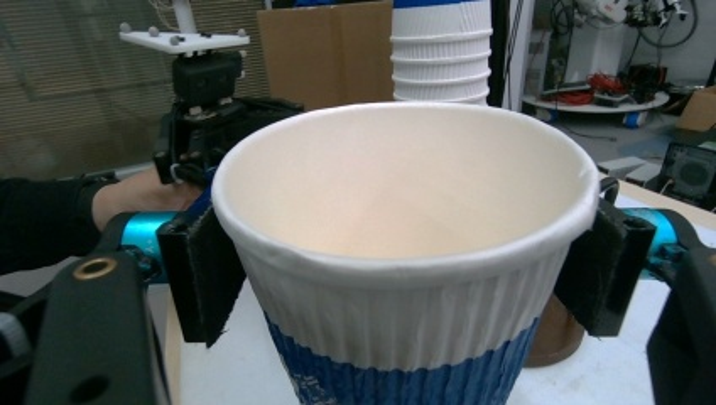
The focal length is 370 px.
the point at column 272, row 31 behind the point at column 468, row 145 (depth) ... 1.65 meters
deeper object, the point at column 318, row 91 vs the point at column 132, row 218 ... The point at column 318, row 91
distance camera to the point at column 618, row 44 ... 2.67 meters
